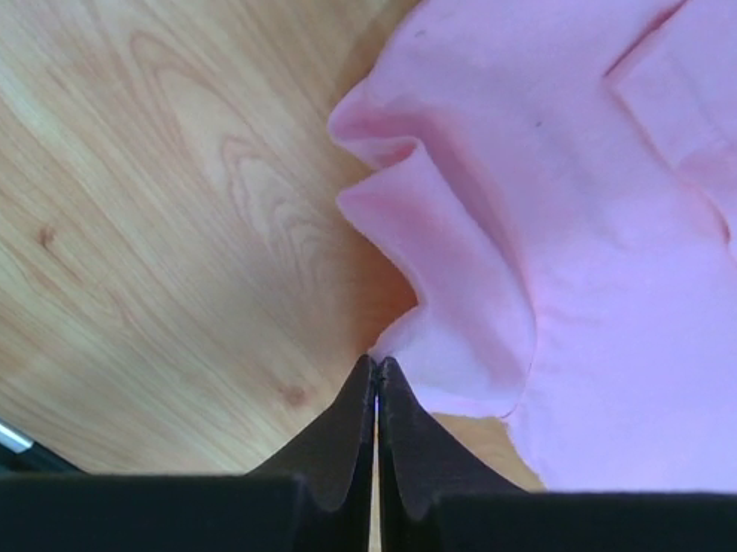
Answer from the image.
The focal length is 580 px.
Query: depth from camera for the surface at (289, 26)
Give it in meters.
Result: Around 0.192 meters.
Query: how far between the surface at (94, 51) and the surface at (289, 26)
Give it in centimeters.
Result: Around 6.3 centimeters.
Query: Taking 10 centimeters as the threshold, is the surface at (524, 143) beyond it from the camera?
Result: Yes.
